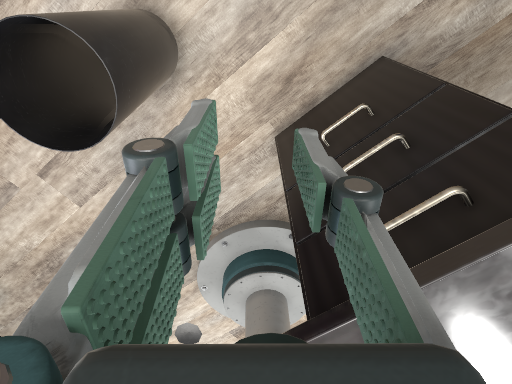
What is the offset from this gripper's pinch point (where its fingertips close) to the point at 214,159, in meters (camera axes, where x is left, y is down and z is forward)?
(0.025, -0.005, 0.015)

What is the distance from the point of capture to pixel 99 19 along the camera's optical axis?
538 millimetres

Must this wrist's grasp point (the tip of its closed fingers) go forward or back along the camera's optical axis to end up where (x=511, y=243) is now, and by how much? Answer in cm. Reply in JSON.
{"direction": "forward", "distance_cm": 10.2}

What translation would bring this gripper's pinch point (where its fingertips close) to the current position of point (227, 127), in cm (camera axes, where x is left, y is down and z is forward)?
(9.1, -19.1, 83.0)

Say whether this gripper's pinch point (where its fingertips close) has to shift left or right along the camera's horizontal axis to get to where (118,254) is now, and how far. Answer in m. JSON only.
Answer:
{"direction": "left", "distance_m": 0.032}

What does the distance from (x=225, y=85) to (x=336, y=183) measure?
87.7 centimetres

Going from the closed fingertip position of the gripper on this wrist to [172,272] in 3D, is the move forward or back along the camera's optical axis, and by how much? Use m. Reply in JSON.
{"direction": "back", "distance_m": 0.054}

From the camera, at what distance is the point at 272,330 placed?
1.015 meters

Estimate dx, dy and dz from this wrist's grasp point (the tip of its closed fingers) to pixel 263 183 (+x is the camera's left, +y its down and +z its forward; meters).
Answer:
(-0.026, -0.015, 0.938)

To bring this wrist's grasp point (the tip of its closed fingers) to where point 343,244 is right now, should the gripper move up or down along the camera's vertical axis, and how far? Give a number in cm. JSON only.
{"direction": "down", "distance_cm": 3.5}

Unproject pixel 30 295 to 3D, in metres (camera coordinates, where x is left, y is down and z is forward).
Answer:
(0.991, 0.455, 1.387)

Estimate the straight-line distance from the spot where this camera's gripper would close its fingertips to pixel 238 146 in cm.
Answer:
87.7

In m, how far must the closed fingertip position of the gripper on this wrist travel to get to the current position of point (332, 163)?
0.041

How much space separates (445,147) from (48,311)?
20.42 inches

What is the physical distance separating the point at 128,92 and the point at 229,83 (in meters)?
0.457

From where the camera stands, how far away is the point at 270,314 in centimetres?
106.7

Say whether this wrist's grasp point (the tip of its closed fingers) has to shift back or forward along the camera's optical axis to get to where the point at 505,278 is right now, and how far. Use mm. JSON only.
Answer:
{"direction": "forward", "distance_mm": 122}

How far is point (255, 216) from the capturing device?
3.892ft

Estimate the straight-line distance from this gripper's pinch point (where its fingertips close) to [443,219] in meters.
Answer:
0.310

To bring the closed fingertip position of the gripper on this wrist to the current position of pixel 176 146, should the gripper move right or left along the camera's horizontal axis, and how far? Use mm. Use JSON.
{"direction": "left", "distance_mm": 31}
